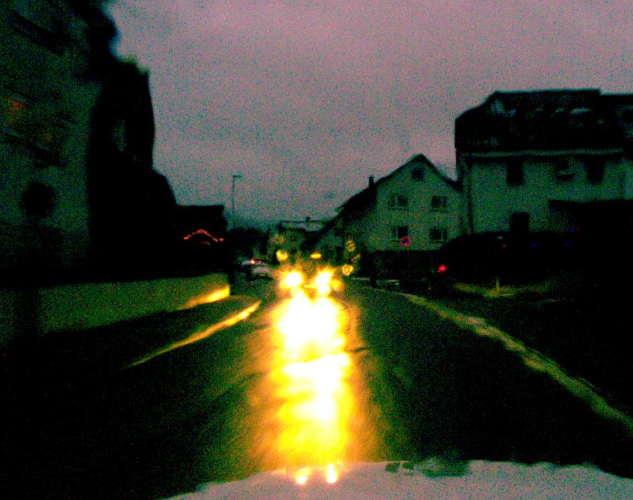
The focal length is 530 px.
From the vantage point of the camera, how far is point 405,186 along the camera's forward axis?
161 feet

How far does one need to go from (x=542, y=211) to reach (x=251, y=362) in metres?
20.2

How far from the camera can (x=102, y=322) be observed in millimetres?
13432

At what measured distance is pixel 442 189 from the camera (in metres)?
50.0

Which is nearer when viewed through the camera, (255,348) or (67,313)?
(255,348)

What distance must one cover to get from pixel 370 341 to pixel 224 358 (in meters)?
2.76

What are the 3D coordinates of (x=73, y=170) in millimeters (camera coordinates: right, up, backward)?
(-6551, 2154, -16412)

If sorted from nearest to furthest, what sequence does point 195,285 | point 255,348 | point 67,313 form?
point 255,348
point 67,313
point 195,285

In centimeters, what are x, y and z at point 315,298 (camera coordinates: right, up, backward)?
(8, -237, -2666)

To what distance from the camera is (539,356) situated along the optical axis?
25.5ft

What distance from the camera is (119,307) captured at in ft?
46.8

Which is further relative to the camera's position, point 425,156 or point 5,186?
point 425,156

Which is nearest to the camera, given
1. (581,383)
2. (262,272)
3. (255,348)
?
(581,383)

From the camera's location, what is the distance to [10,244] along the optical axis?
571 inches

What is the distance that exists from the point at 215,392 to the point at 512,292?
1588 cm

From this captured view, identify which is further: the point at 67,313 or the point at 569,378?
the point at 67,313

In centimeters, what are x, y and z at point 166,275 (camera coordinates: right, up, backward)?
(-434, -77, -1719)

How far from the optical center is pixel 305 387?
678cm

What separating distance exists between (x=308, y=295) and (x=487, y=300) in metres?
11.1

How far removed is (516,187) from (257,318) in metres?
15.5

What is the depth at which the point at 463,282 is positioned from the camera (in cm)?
2327

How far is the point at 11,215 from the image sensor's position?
47.6ft

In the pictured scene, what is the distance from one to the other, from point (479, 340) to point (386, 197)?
39.5 metres
